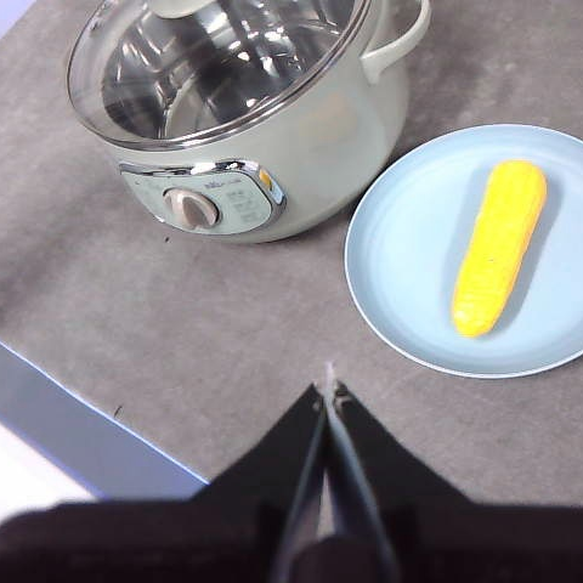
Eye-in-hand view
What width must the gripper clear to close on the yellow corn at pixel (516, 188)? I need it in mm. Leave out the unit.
35
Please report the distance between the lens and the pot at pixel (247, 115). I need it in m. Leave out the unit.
0.333
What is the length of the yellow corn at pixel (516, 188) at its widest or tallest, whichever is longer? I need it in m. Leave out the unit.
0.128
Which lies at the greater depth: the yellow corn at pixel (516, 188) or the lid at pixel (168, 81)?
lid
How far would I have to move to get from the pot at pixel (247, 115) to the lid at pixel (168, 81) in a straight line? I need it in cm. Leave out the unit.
18.2
